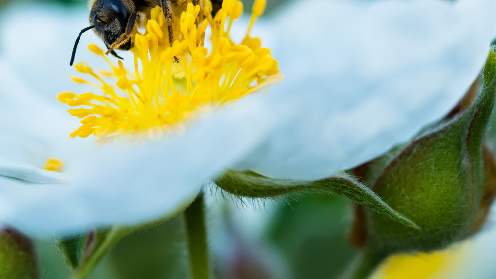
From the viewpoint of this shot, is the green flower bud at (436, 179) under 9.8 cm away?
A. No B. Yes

B

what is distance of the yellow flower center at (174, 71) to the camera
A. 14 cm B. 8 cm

B

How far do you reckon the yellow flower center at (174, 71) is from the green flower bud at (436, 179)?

2 cm.

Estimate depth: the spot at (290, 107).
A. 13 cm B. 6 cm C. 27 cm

B

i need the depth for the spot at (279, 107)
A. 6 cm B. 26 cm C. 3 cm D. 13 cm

A

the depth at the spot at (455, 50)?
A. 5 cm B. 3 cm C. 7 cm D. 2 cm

C

